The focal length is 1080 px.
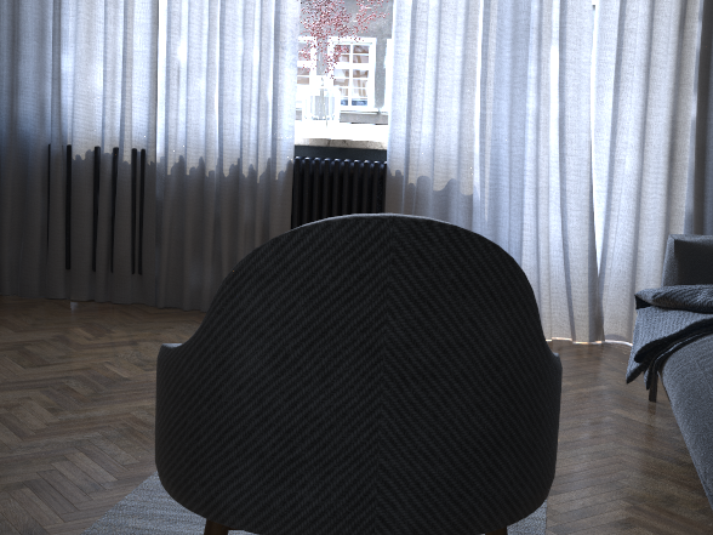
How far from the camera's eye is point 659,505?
106 inches

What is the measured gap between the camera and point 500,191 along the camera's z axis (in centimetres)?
476

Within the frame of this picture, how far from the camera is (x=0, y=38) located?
204 inches

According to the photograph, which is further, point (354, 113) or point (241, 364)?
point (354, 113)

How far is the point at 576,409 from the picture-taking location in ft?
11.8

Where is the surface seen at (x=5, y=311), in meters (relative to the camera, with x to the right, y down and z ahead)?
(-1.57, 0.19, 4.90)

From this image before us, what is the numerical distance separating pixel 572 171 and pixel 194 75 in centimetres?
177

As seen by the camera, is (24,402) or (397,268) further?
(24,402)

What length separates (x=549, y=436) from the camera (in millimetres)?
1617

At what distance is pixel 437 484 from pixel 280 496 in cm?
21

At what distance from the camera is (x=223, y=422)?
150cm

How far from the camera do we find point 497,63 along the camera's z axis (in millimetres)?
4672

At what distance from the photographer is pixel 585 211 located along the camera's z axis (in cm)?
467

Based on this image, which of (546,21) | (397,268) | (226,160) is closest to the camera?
(397,268)

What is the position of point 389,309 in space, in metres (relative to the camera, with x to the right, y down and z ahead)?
(0.04, 0.05, 1.39)

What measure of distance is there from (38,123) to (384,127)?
1638 millimetres

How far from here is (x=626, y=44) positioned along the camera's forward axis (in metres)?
4.55

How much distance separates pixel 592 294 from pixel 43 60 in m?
2.77

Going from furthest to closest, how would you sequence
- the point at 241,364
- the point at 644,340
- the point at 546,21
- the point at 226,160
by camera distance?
the point at 226,160
the point at 546,21
the point at 644,340
the point at 241,364

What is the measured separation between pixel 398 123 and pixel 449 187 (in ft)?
1.21

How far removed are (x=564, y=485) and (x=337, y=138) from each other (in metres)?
2.57

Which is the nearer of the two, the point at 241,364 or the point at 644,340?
the point at 241,364

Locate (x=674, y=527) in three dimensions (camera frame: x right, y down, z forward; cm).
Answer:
(76, 62, 255)
